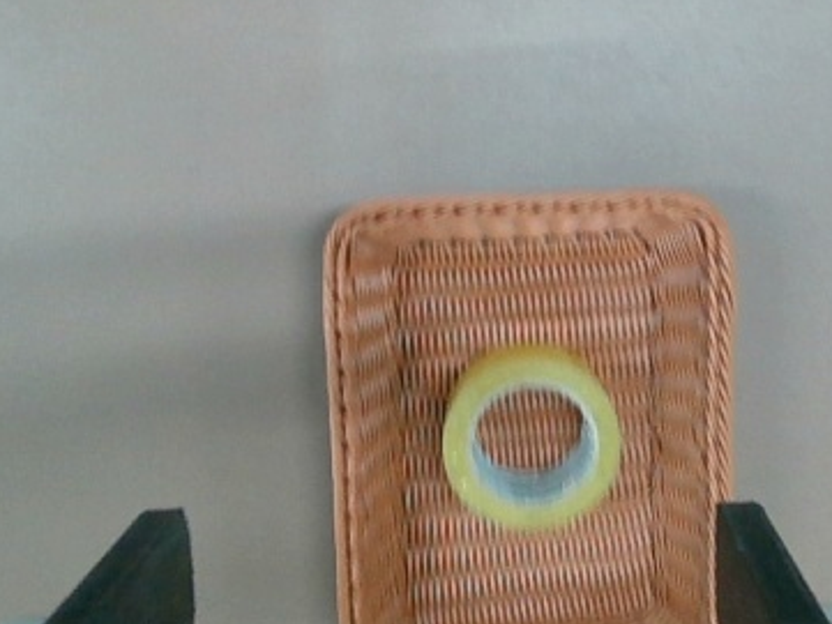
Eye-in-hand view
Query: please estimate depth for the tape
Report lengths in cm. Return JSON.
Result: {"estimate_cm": 57.4}
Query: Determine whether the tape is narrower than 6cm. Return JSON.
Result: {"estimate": false}
